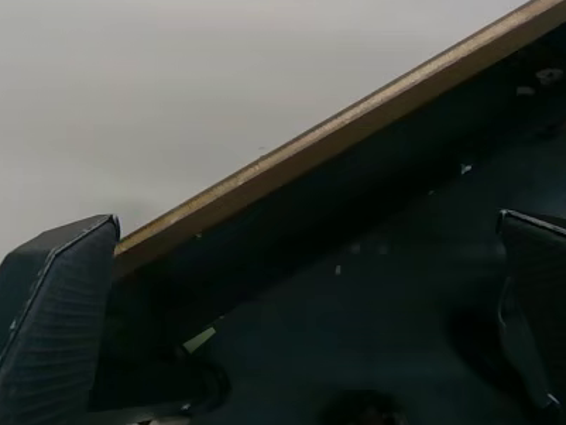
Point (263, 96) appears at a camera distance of 13.0 centimeters.
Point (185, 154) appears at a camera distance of 12.8 centimeters.
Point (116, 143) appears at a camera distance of 13.1 centimeters.
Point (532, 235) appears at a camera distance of 9.4 centimeters.
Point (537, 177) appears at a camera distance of 83.7 centimeters.
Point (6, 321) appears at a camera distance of 6.2 centimeters.
